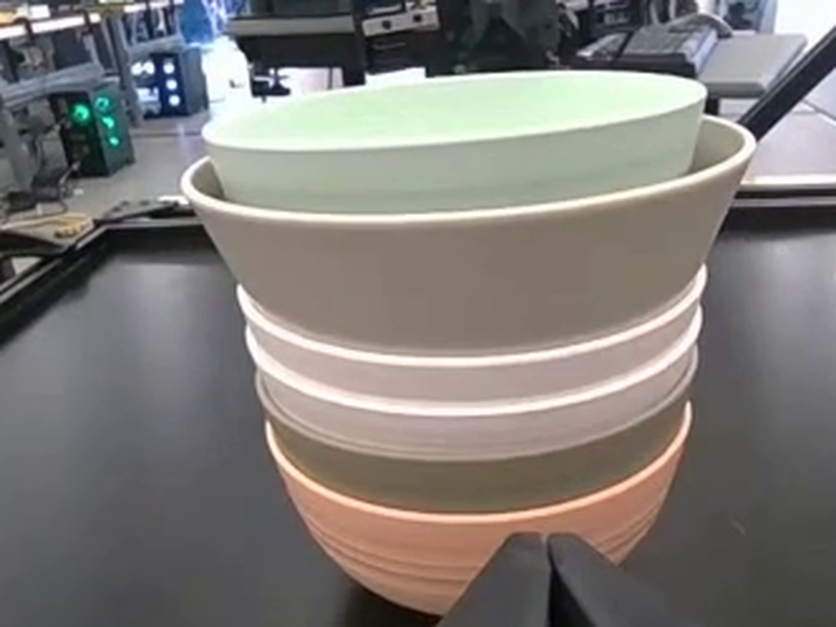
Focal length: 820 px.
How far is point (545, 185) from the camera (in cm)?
19.0
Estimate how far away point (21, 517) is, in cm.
38.6
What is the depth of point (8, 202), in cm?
447.4
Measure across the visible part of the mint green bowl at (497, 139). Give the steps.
Real size: about 12.4 cm
Edges: (213, 158), (696, 128)
Size in the image = sqrt((696 - 213)^2 + (158 - 128)^2) = 484 px
